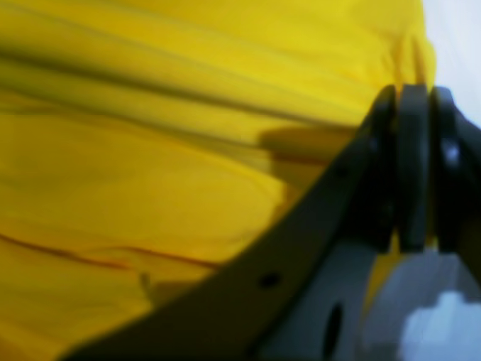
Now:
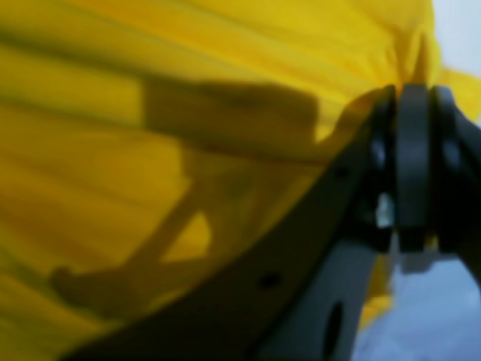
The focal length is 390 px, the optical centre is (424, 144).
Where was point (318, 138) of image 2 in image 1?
hidden
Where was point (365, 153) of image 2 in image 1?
on the gripper
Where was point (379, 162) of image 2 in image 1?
on the gripper
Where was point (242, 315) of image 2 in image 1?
on the gripper
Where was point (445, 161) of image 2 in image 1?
on the gripper
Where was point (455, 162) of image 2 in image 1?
on the gripper
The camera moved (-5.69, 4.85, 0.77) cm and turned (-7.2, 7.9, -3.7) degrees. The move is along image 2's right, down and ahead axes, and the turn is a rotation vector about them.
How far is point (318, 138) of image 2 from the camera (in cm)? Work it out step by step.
Match in image 1: hidden, so can't triangulate
Estimated depth: about 15.1 cm
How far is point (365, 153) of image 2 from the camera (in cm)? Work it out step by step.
Match in image 1: it moves with the camera, so can't triangulate
Estimated depth: about 8.9 cm
